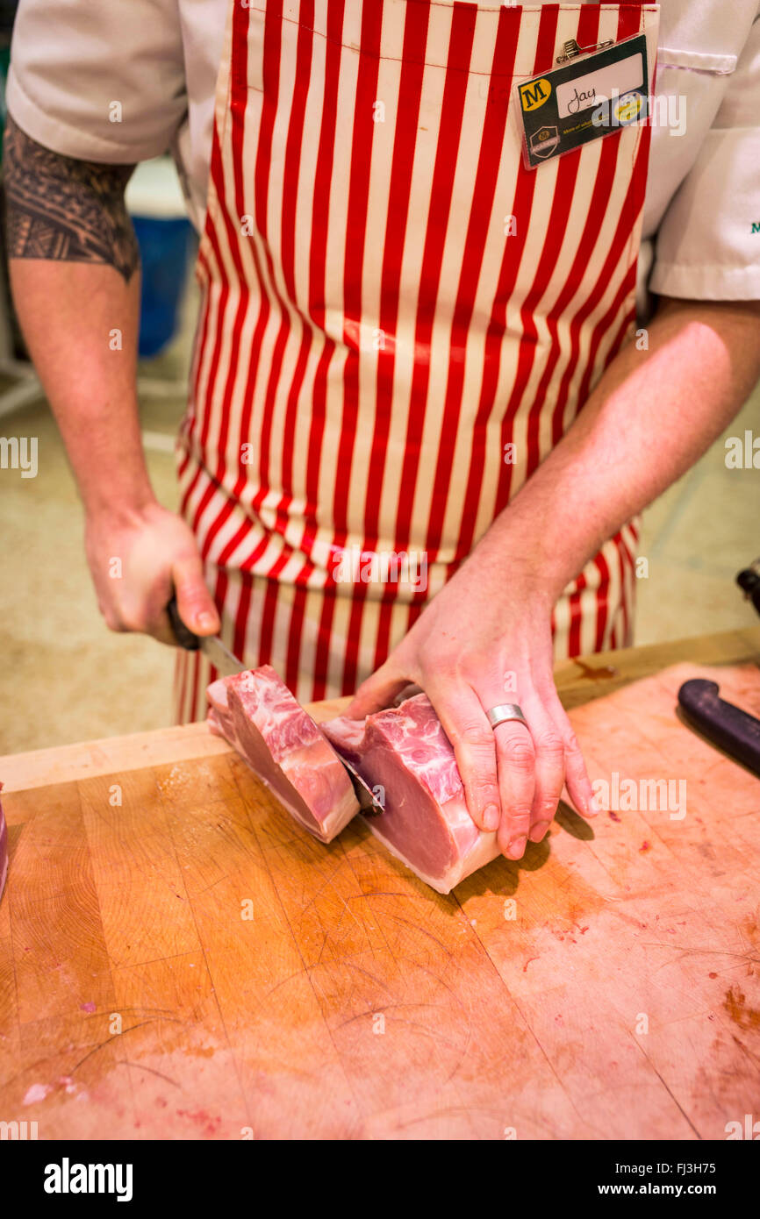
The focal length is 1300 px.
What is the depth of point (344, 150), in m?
0.705
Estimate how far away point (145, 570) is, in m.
0.821
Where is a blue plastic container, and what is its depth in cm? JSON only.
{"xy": [161, 277], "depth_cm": 197.7}
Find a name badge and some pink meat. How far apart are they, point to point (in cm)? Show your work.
Name badge: pixel (584, 100), depth ~ 69.0 cm
Pink meat: pixel (416, 791), depth ~ 68.4 cm
Gap across the image ~ 37.7 cm
Depth gap = 69.0 - 68.4 = 0.6 cm
Straight-line distance = sqrt(gap across the image**2 + depth gap**2) = sqrt(37.7**2 + 0.6**2) = 37.7 cm
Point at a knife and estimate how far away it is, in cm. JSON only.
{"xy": [234, 667], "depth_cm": 79.0}
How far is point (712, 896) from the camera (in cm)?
69.9
